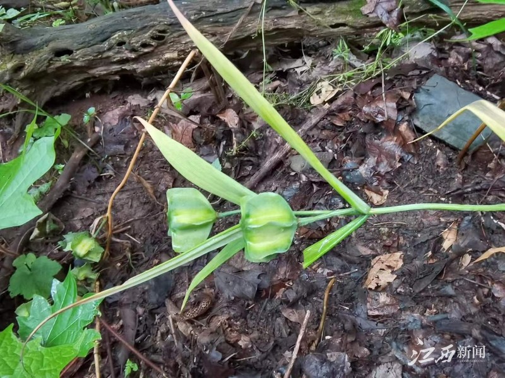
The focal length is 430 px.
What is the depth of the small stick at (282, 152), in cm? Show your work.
Edge pixels: (327, 106), (247, 187)
Real size ~ 8.3 cm
Apparent size = sqrt((327 - 247)**2 + (187 - 106)**2) = 114 px
Distance = focal length * real size / apparent size = 430 * 8.3 / 114 = 31.3 cm
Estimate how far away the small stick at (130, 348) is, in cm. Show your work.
Edge pixels: (100, 321), (166, 377)
Real size ~ 5.5 cm
Apparent size = sqrt((166 - 100)**2 + (377 - 321)**2) = 87 px
Distance = focal length * real size / apparent size = 430 * 5.5 / 87 = 27.2 cm
